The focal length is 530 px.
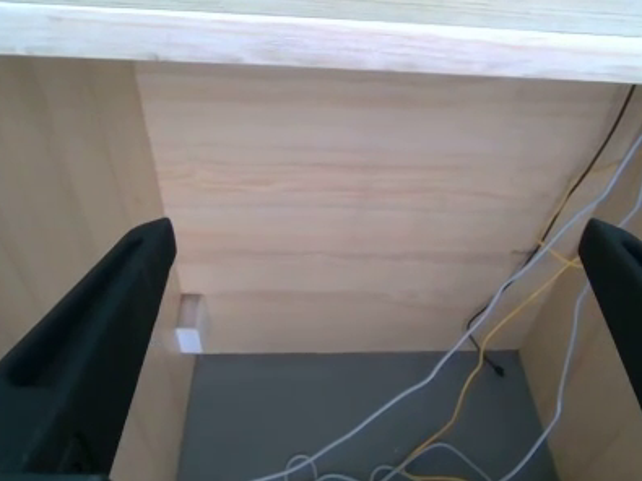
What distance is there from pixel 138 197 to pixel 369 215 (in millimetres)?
354

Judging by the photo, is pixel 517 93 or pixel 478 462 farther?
pixel 478 462

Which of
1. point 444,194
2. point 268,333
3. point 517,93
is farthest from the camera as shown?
point 268,333

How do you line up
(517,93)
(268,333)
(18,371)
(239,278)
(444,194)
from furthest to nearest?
(268,333)
(239,278)
(444,194)
(517,93)
(18,371)

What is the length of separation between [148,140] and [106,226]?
19.0cm

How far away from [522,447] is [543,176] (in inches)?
21.30

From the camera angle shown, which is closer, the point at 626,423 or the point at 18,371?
the point at 18,371

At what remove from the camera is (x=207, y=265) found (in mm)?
926

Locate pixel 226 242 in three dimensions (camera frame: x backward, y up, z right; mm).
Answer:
(-889, -7, -156)

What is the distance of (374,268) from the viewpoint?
96.0cm

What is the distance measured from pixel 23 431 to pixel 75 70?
0.52 meters

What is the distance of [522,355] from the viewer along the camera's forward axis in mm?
1126

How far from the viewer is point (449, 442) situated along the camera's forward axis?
1017mm

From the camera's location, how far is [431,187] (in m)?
0.84

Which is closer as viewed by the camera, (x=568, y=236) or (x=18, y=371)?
(x=18, y=371)

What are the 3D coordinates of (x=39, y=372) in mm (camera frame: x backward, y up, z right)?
(-87, -21, -45)

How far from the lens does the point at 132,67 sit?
66.6 cm

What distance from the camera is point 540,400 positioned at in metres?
1.06

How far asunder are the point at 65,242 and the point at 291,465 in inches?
26.01

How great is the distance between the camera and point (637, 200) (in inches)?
30.47

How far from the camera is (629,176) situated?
2.584 ft

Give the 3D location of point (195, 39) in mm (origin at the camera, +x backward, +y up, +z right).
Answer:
(-193, 70, -44)

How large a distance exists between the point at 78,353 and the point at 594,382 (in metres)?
0.97
